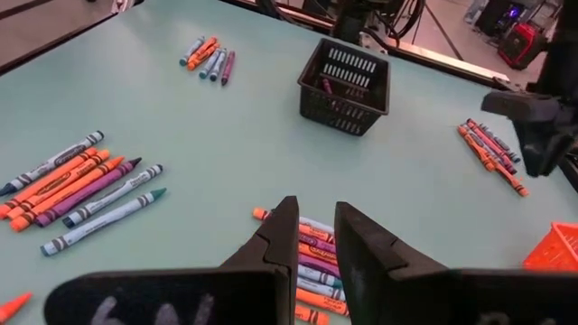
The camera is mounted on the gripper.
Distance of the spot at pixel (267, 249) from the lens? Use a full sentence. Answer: The spot at pixel (267, 249) sits 6.9 cm from the camera.
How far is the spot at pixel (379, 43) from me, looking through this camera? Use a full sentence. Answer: The spot at pixel (379, 43) is at a depth of 56.4 cm.
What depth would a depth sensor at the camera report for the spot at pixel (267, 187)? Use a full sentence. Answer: The spot at pixel (267, 187) sits 29.0 cm from the camera.
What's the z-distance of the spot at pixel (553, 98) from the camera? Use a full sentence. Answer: As far as I can tell, the spot at pixel (553, 98) is 30.5 cm from the camera.
